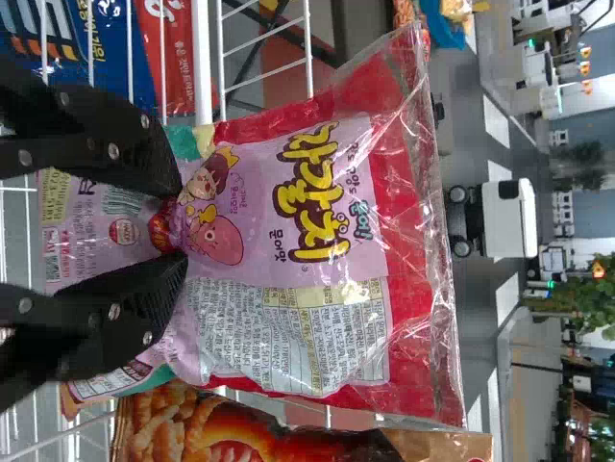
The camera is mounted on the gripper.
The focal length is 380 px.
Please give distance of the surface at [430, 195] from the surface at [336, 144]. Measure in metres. Estimated: 0.044 metres.
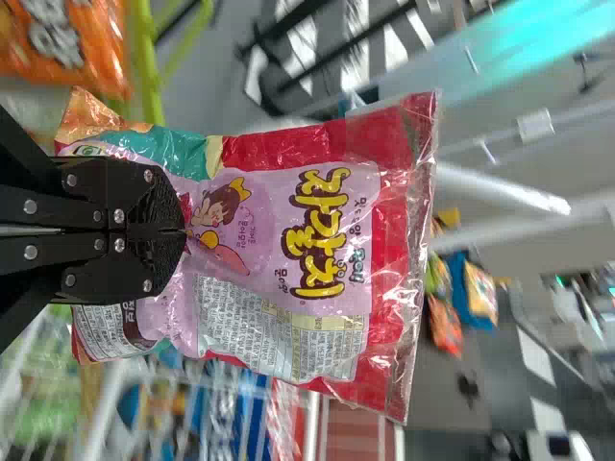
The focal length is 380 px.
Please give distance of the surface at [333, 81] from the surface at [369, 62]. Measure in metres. Estimated: 0.874 metres.
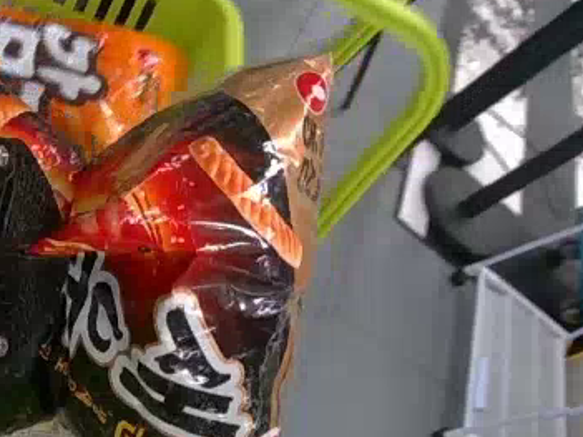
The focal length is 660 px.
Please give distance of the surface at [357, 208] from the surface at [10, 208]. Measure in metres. Estimated: 1.678 metres.
